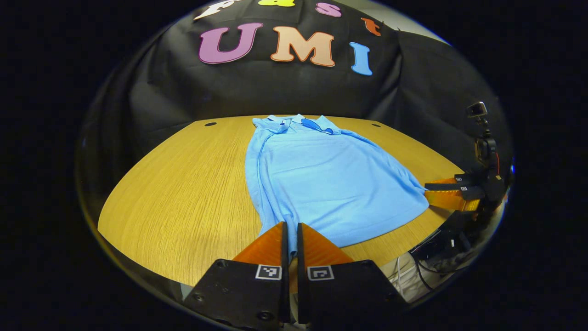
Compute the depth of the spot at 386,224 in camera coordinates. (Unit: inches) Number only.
5.9
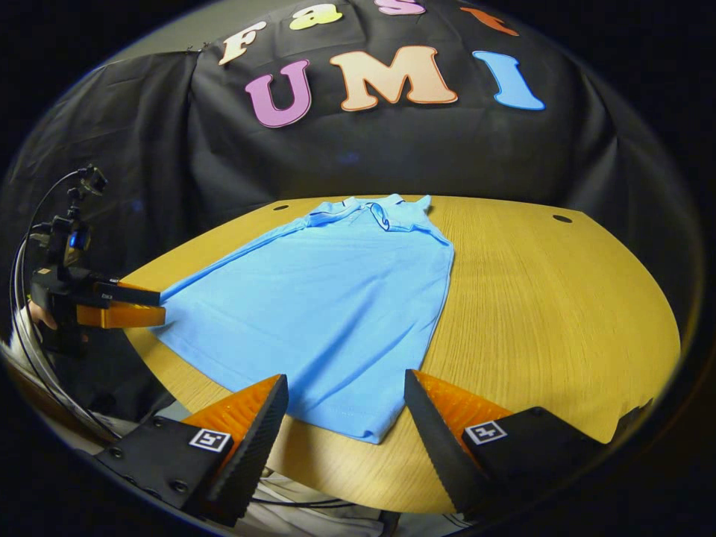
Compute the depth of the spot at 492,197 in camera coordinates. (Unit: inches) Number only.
25.0
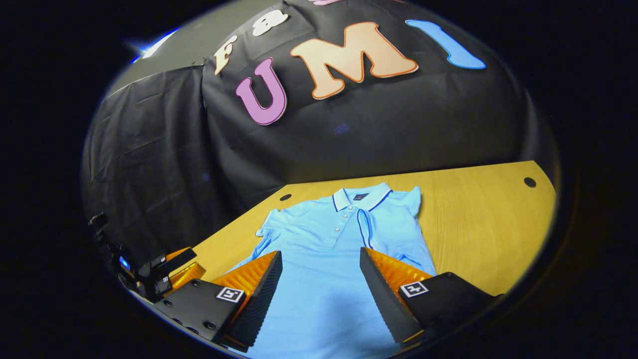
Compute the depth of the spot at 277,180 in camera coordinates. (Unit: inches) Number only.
31.4
